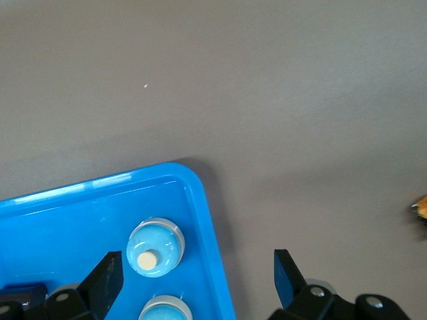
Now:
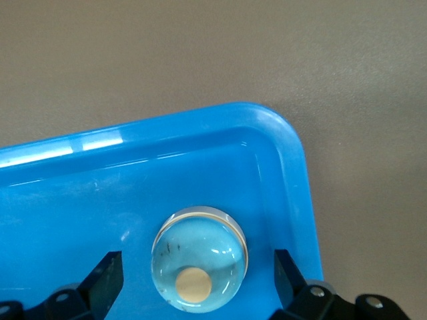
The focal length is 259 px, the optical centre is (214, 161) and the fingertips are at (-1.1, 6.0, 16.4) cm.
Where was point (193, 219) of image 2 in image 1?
[149, 225]
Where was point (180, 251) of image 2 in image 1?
[140, 243]
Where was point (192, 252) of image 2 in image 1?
[147, 243]
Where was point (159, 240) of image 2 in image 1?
[130, 238]
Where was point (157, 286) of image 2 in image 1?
[130, 263]
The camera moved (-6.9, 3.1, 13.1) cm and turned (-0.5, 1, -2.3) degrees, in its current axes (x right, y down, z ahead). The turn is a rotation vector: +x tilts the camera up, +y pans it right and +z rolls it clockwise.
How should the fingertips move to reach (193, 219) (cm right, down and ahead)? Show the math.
Same point in image 1: (149, 225)
Lens distortion: small
With the camera's turn undone = (149, 225) rotated by (0.5, -1, 2.3) degrees = (142, 220)
Parallax in x = 142 - 193 = -51 px
Pixels from centre = 142 - 214 = -72 px
Depth = (focal length * move right - pixels from centre * move ahead) / parallax = (259 * (-6.9) - (-72) * 13.1) / (-51) = (-1787.1 - (-943.2)) / (-51) = -843.9 / (-51) = 16.5 cm
Right of the camera = (x - centre x) * depth / focal length = (193 - 214) * 16.5 / 259 = -1.3 cm
Down from the camera = (y - centre y) * depth / focal length = (219 - 161) * 16.5 / 259 = 3.7 cm
Offset = (right, down, depth) - fingertips = (-1.3, 3.7, 16.5) - (-1.1, 6.0, 16.4) = (-0.2, -2.3, 0.1) cm
Would the fingertips close on that exact spot? no
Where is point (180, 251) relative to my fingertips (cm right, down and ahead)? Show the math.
Same point in image 1: (140, 243)
Lens distortion: small
With the camera's turn undone = (140, 243) rotated by (0.5, -1, 2.3) degrees = (132, 238)
Parallax in x = 132 - 180 = -48 px
Pixels from centre = 132 - 214 = -82 px
Depth = (focal length * move right - pixels from centre * move ahead) / parallax = (259 * (-6.9) - (-82) * 13.1) / (-48) = (-1787.1 - (-1074.2)) / (-48) = -712.9 / (-48) = 14.9 cm
Right of the camera = (x - centre x) * depth / focal length = (180 - 214) * 14.9 / 259 = -2.0 cm
Down from the camera = (y - centre y) * depth / focal length = (251 - 161) * 14.9 / 259 = 5.2 cm
Offset = (right, down, depth) - fingertips = (-2.0, 5.2, 14.9) - (-1.1, 6.0, 16.4) = (-0.9, -0.8, -1.5) cm
Would the fingertips close on that exact spot? yes
